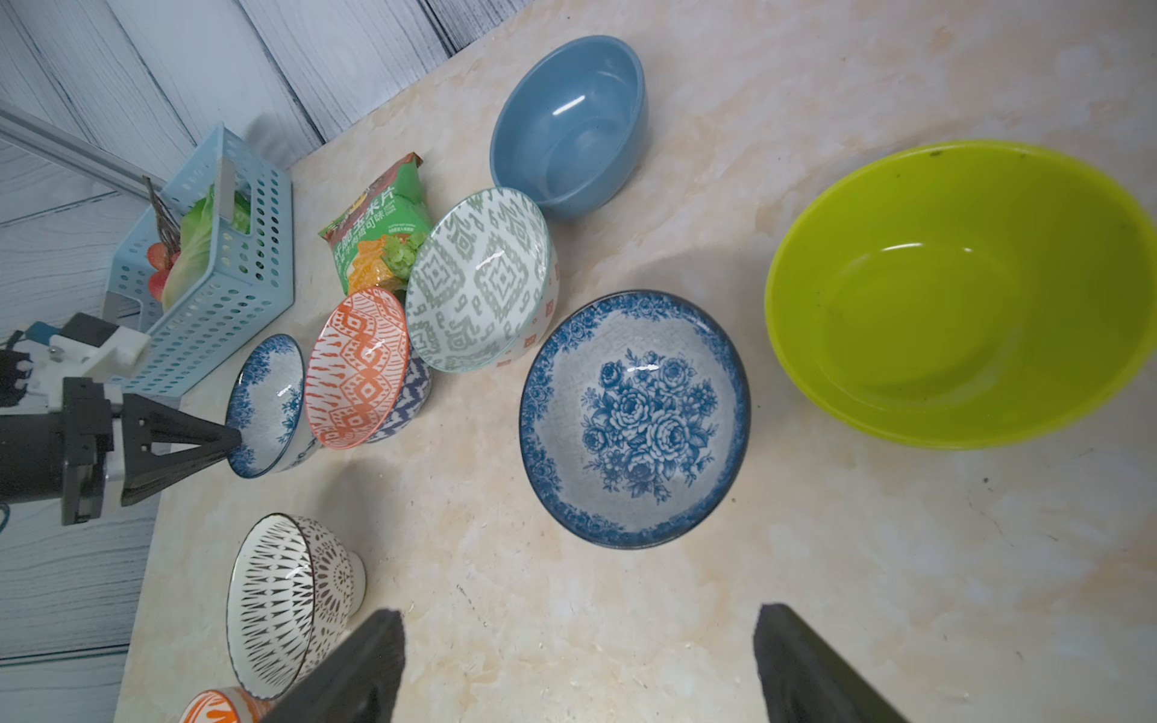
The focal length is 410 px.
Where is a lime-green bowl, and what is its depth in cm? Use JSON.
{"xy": [957, 294], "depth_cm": 17.7}
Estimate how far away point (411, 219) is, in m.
0.338
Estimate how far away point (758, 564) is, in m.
0.200
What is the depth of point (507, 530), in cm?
27.0
